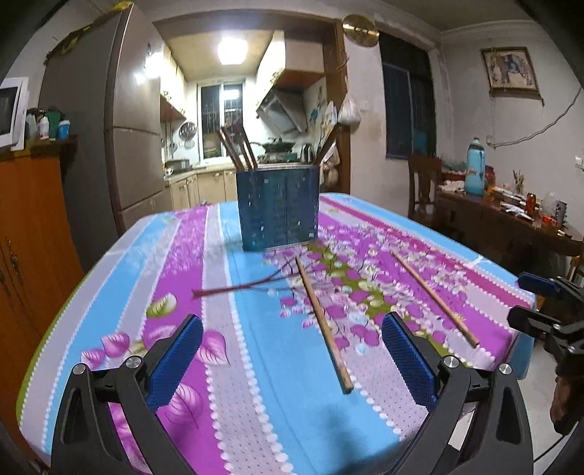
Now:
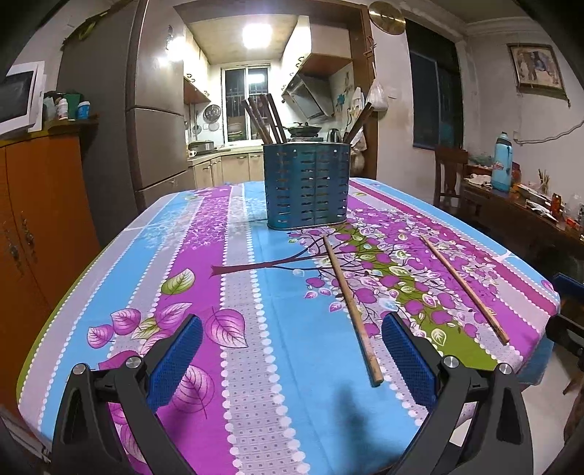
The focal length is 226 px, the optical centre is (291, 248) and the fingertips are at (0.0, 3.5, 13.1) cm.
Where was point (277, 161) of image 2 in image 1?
[250, 186]
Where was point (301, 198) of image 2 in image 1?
[274, 221]
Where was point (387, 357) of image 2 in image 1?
[357, 366]
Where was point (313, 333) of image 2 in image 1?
[289, 349]
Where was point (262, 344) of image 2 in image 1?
[242, 360]
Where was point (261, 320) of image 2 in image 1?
[240, 340]
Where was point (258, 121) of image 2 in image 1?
[230, 148]
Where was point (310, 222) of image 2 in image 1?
[283, 242]
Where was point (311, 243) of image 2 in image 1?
[284, 264]
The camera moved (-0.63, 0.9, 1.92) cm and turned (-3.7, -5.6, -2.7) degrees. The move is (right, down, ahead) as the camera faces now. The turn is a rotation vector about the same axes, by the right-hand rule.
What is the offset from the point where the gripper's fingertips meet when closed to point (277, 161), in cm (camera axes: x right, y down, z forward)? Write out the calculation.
In image 1: (250, 186)
Lens distortion: small
Without the rotation = (250, 186) rotated by (3.7, 5.6, 2.7) degrees = (275, 169)
Disparity in y = 169 - 161 = 8 px, too small to triangulate
Depth by eye ~ 32.0 cm
Right of the camera ~ -2.0 cm
Down from the camera ~ -13.1 cm
Offset = (right, down, depth) - fingertips = (-2.0, -13.1, 32.0) - (0.0, 3.5, 13.1) = (-2.0, -16.6, 18.9) cm
Between the fingers? no
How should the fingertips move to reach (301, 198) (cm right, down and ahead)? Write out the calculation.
In image 1: (274, 221)
Lens distortion: small
Without the rotation = (274, 221) rotated by (3.7, 5.6, 2.7) degrees = (298, 206)
Disparity in y = 206 - 198 = 8 px, too small to triangulate
Depth by eye ~ 35.1 cm
Right of the camera ~ 1.7 cm
Down from the camera ~ -7.9 cm
Offset = (right, down, depth) - fingertips = (1.7, -7.9, 35.1) - (0.0, 3.5, 13.1) = (1.7, -11.4, 22.0) cm
Between the fingers? no
